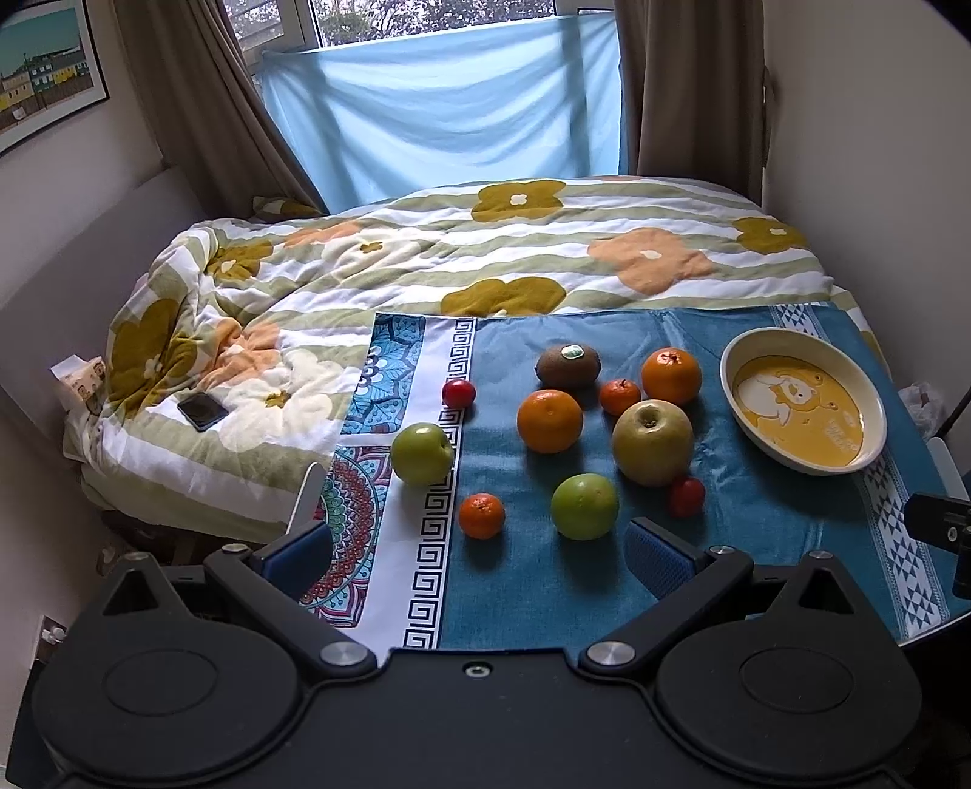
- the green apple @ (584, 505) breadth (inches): 2.1
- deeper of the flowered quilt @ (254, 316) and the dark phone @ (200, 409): flowered quilt
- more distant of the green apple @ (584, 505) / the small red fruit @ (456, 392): small red fruit
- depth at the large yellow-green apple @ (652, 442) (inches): 13.6
